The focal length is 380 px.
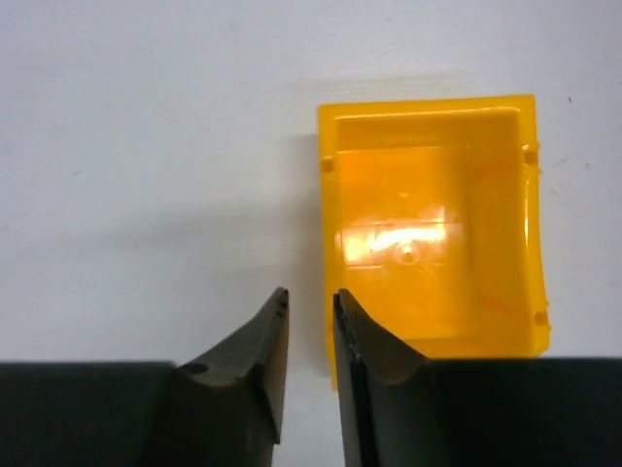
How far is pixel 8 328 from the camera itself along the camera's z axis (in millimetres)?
299

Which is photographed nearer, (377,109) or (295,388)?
(377,109)

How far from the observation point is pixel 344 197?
286mm

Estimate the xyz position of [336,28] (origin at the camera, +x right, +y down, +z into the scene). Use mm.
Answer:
(17, -164, 301)

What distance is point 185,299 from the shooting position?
29.4 cm

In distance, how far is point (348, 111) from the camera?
221 mm

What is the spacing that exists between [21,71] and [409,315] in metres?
0.36

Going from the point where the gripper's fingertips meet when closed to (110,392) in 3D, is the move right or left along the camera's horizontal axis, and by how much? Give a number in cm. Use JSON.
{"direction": "left", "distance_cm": 1.6}

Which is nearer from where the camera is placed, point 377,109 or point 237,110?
point 377,109

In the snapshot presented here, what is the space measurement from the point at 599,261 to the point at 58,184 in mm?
430

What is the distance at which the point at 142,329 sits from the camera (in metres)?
0.29

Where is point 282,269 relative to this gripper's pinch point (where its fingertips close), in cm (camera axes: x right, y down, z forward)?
(-2.3, 0.2, 14.3)

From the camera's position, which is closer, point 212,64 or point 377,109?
point 377,109

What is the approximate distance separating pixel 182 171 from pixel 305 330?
155mm

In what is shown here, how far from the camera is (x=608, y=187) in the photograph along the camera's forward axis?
29.6 cm

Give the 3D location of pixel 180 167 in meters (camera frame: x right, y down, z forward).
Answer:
(-0.106, -0.053, 0.298)

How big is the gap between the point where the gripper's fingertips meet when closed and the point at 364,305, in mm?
144

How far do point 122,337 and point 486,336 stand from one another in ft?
0.89

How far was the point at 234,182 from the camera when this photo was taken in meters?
0.30

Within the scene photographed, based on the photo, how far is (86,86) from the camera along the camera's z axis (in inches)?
11.88

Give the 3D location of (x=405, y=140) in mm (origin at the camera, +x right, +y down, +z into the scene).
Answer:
(63, -67, 268)

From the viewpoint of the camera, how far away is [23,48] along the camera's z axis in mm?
304

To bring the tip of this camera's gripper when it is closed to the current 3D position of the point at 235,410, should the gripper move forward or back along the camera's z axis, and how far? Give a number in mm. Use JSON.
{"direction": "back", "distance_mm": 102}

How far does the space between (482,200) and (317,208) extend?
0.12 m

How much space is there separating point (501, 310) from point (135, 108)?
0.31 metres
